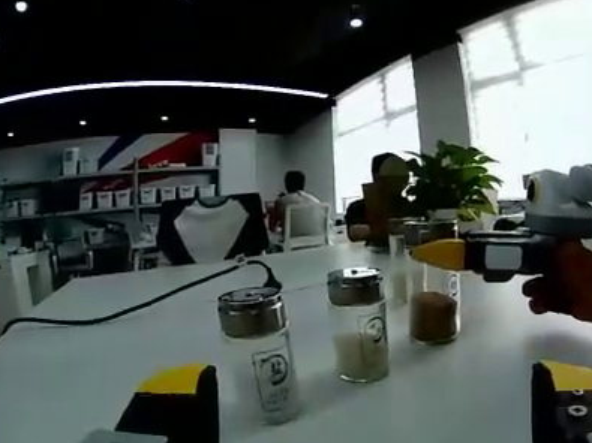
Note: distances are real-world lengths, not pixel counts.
the spot at (110, 270) to the spot at (228, 261) dist: 151.1in
relative depth the spot at (478, 359) wrt the spot at (260, 318): 1.4in
distance the spot at (161, 256) to the spot at (457, 44): 119.8in
the spot at (484, 115) depth value: 91.3in
depth reading for the spot at (161, 256): 46.9in
distant one of the spot at (457, 44), the spot at (110, 270): The spot at (110, 270)
depth to the spot at (228, 261): 44.5in
